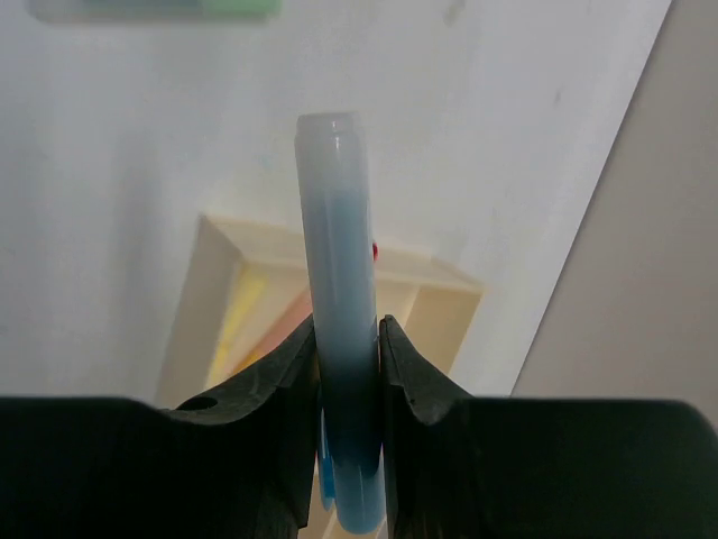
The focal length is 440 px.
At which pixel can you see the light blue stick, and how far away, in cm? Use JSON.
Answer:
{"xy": [334, 258], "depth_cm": 10.3}

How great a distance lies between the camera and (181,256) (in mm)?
281

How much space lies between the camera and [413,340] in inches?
16.49

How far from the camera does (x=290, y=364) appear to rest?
0.10m

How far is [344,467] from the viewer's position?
0.12 m

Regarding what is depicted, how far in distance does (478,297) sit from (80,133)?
0.30 m

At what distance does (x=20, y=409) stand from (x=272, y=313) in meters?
0.31

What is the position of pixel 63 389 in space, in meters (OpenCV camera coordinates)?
(-0.192, 0.077, 0.273)

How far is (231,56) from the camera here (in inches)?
9.91

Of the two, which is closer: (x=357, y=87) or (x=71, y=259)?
(x=71, y=259)

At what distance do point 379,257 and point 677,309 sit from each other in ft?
1.15

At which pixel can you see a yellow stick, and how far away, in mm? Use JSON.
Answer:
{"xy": [240, 314], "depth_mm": 320}

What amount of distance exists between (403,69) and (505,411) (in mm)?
324

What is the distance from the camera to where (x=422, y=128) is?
1.150ft

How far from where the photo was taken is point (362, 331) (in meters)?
0.11

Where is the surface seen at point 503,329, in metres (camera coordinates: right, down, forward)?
(0.167, 0.079, 0.547)

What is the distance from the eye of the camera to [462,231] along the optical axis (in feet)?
1.41

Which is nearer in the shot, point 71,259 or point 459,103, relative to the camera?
point 71,259

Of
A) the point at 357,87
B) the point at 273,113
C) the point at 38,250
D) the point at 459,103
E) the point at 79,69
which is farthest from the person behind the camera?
the point at 459,103
